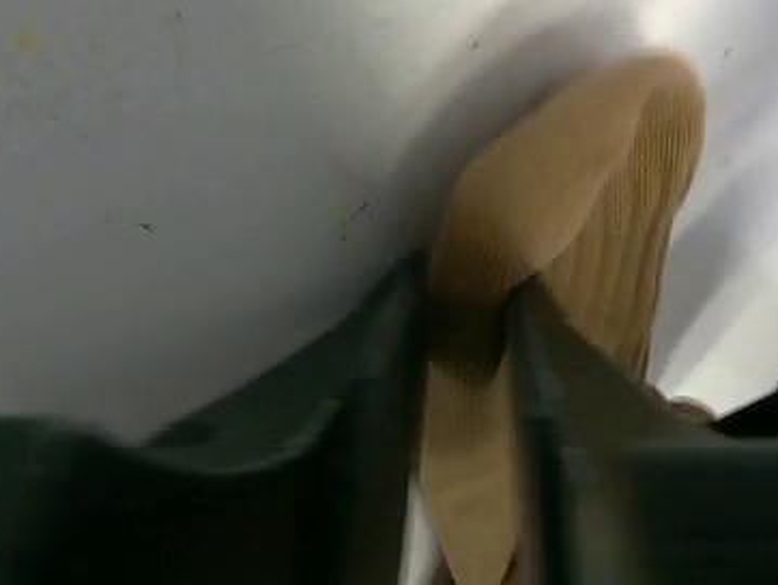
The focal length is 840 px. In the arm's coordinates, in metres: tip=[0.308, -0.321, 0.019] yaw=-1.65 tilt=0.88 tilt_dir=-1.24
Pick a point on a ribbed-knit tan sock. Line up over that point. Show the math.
Ribbed-knit tan sock: at (570, 203)
Going straight down, the gripper lands at: (464, 277)
Offset right in the image ≈ 0.018 m
Offset up in the image ≈ 0.010 m
Image right, in the arm's axes = (cos(yaw), sin(yaw)) = (cos(-1.65), sin(-1.65)) = (-0.079, -0.997)
Image up, in the arm's axes = (-sin(yaw), cos(yaw)) = (0.997, -0.079)
Move = offset right × image right + offset up × image up = 0.018 × (-0.079, -0.997) + 0.010 × (0.997, -0.079) = (0.009, -0.019) m
Target = tip + move = (0.308, -0.321) + (0.009, -0.019) = (0.317, -0.340) m
Distance to move = √(0.009² + (-0.019)²) = 0.021 m
Lined up to begin with (within 0.02 m)? 0.021 ≥ 0.02, so no
